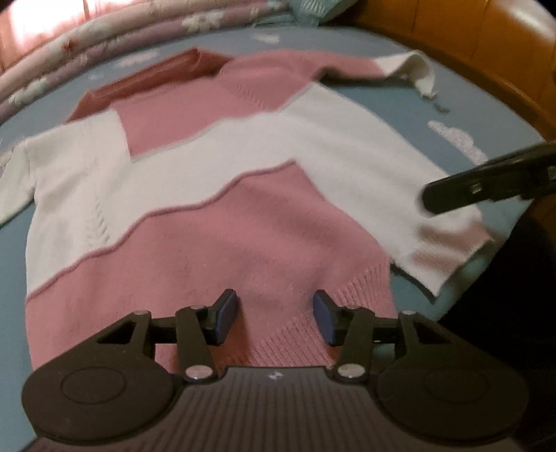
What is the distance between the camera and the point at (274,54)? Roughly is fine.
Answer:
About 354 mm.
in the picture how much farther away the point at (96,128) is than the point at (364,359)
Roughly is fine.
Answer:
About 228 mm.
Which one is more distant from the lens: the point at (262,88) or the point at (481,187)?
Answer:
The point at (262,88).
